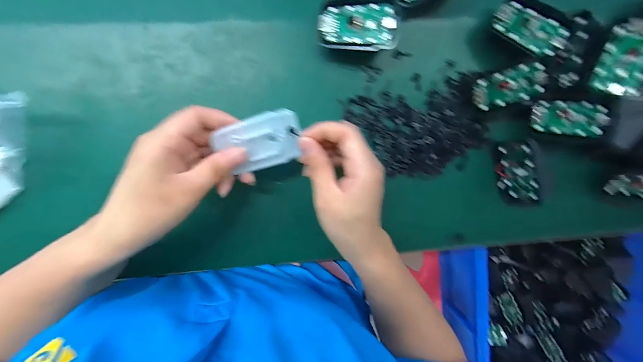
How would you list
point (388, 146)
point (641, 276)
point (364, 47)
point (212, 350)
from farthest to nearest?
point (641, 276) → point (388, 146) → point (364, 47) → point (212, 350)

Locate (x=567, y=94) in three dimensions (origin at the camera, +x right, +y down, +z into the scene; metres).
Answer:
(0.247, -0.087, 0.277)

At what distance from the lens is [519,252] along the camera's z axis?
557 mm

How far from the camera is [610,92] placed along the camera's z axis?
10.15 inches

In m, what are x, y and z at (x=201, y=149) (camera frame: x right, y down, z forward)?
(-0.100, -0.026, 0.229)

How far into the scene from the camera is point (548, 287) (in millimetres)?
549

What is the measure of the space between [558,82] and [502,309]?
472 mm

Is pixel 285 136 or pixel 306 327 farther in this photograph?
pixel 285 136

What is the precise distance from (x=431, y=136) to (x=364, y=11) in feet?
0.453

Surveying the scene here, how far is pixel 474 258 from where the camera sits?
465mm

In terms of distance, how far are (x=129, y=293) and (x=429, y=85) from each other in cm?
33.5

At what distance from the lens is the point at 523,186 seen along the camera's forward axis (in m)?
0.293

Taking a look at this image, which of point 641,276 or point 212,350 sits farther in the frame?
point 641,276

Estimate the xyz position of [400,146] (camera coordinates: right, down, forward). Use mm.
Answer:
(83, -37, 293)

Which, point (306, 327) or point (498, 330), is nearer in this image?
point (306, 327)

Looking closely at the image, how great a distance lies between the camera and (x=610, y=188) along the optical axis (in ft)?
1.028

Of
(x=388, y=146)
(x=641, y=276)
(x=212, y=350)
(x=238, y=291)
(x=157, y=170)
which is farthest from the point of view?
(x=641, y=276)

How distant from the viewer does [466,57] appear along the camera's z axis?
0.296 m

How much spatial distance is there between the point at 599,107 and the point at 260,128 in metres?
0.333

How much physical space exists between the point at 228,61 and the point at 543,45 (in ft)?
1.009

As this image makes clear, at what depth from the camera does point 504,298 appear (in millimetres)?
560

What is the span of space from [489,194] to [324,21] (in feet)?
0.841

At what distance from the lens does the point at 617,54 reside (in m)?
0.253
